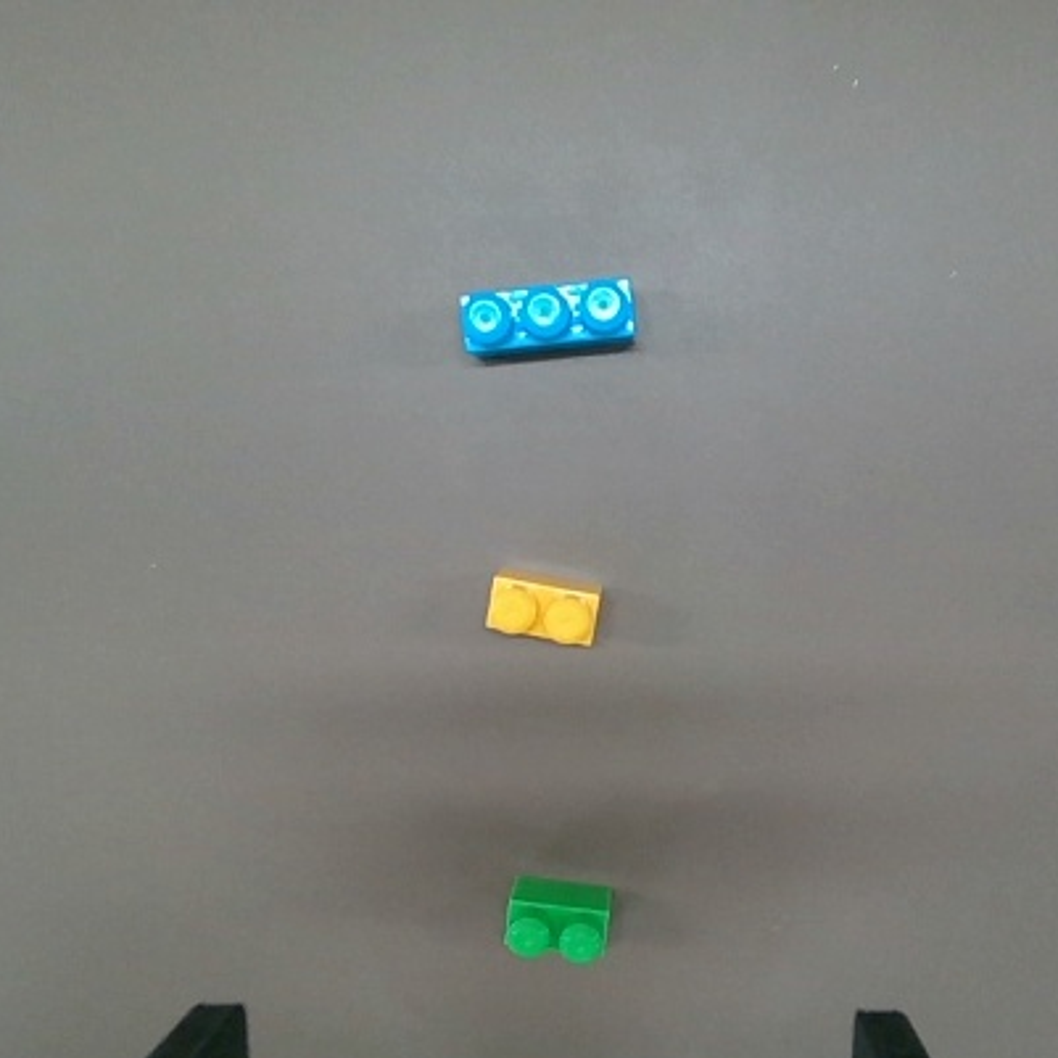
the green brick located at 563,916 actual length:
0.06 metres
gripper opening for the green brick located at 563,916:
0.04 metres
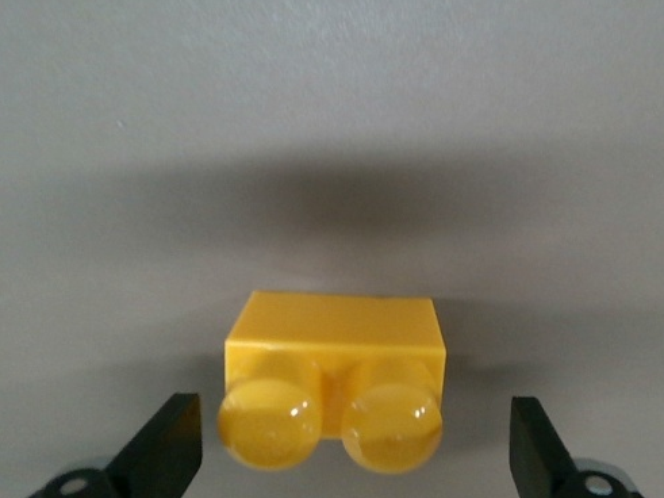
gripper opening for the yellow block:
0.06 metres
